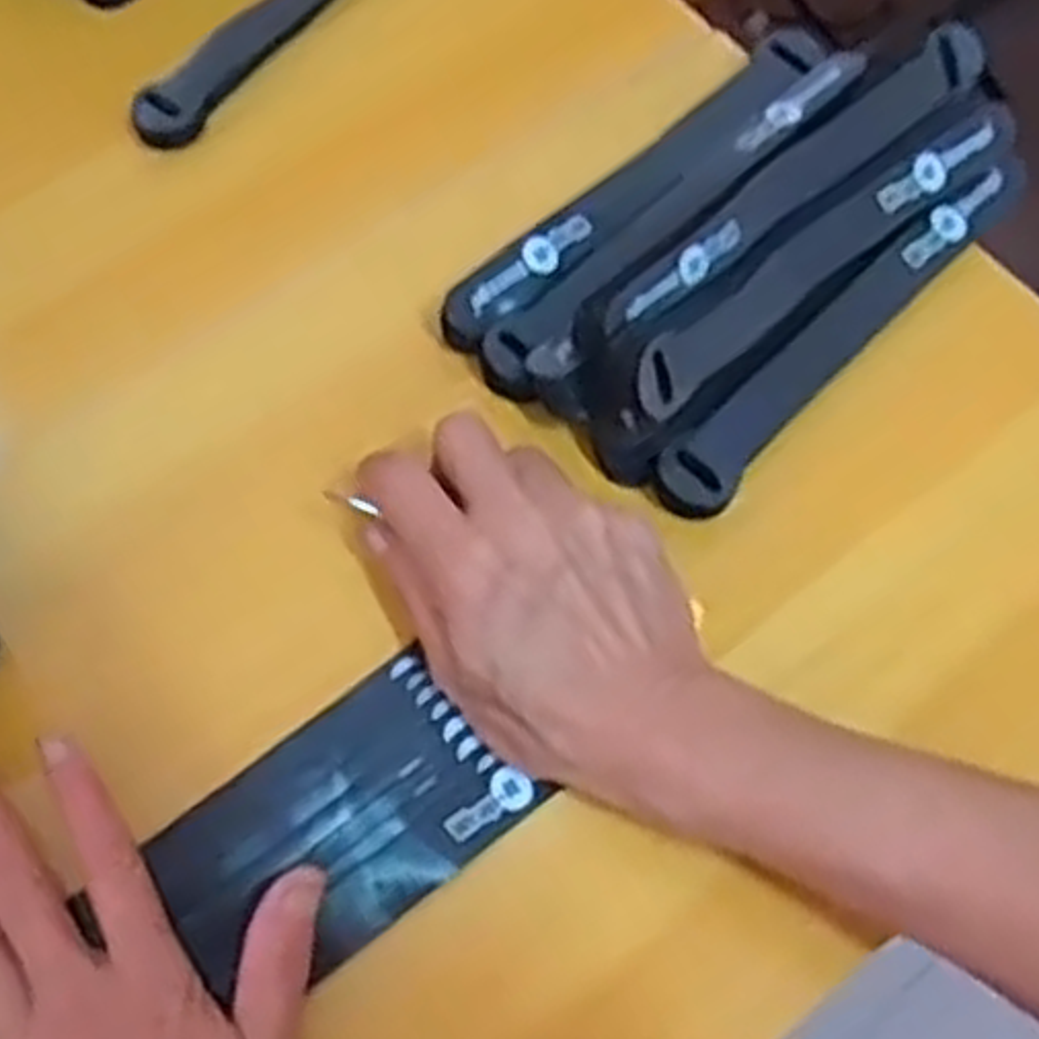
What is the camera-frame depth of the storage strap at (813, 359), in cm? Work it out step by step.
Opposite edges: (665, 508), (1017, 155)
Actual size across the view ≈ 17.9 cm
Size in pixels = √((1017 − 665)² + (508 − 155)²) = 499 px
Focal length ≈ 1380 px
Distance = focal length × actual size / size in pixels = 1380 × 17.9 / 499 = 49.5 cm
